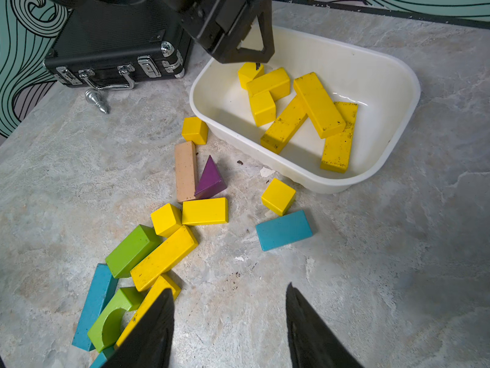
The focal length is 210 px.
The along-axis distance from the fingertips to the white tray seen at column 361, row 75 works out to 226mm.
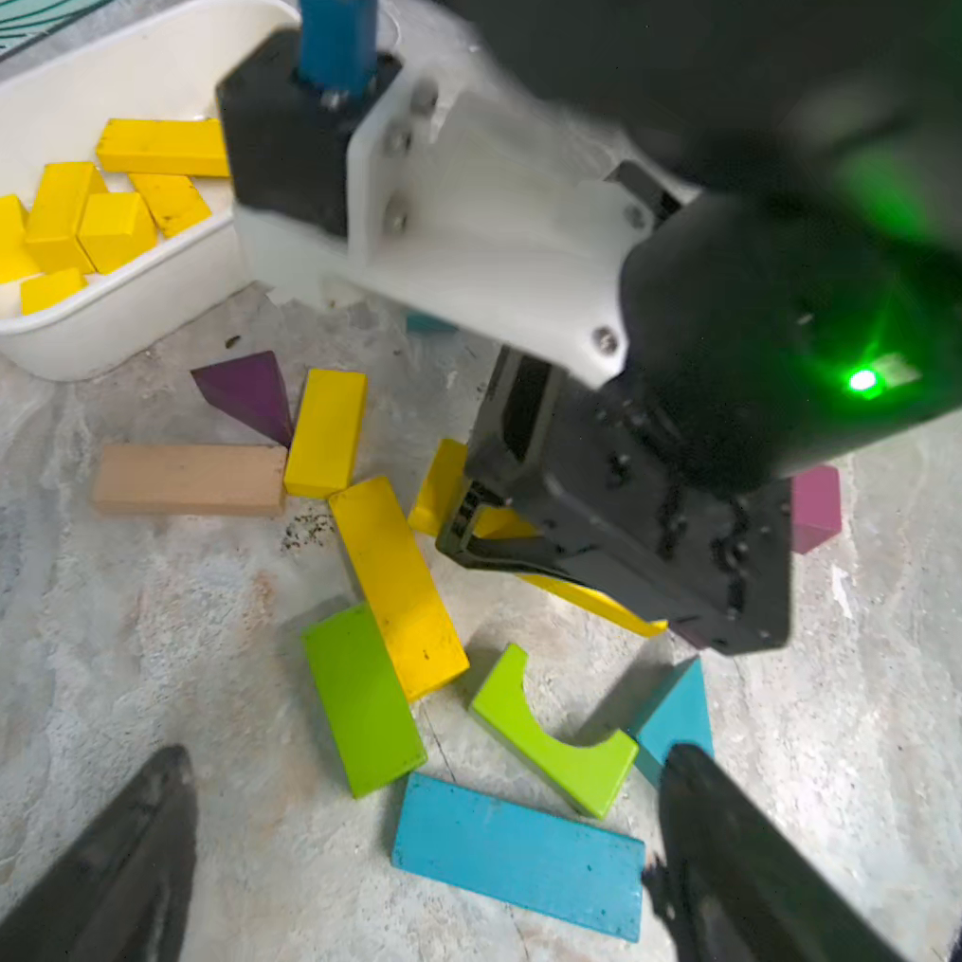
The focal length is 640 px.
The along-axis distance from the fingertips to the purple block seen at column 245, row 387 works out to 216mm.
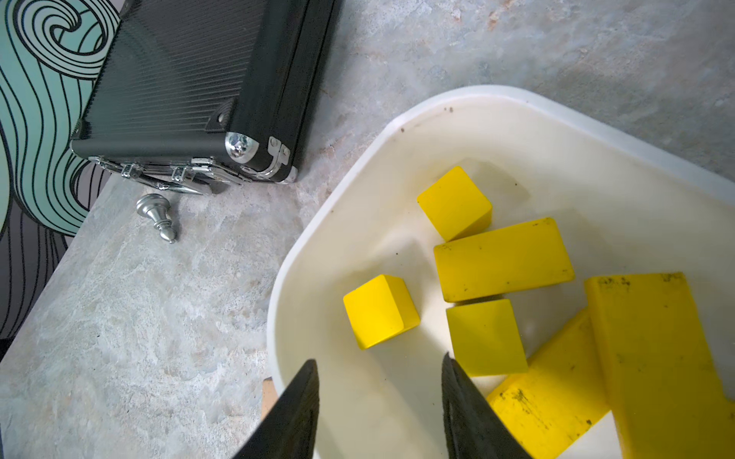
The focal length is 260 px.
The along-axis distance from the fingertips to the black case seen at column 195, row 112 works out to 158mm.
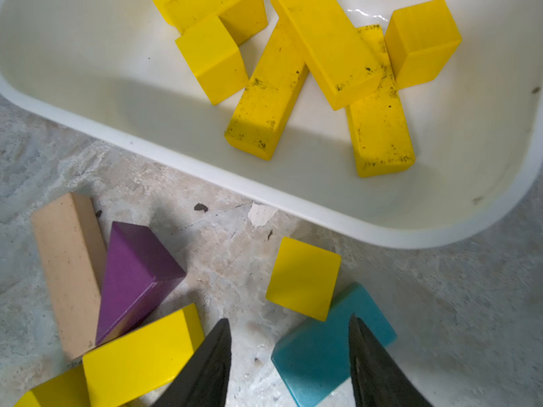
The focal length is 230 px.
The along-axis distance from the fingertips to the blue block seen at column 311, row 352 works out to 10mm.
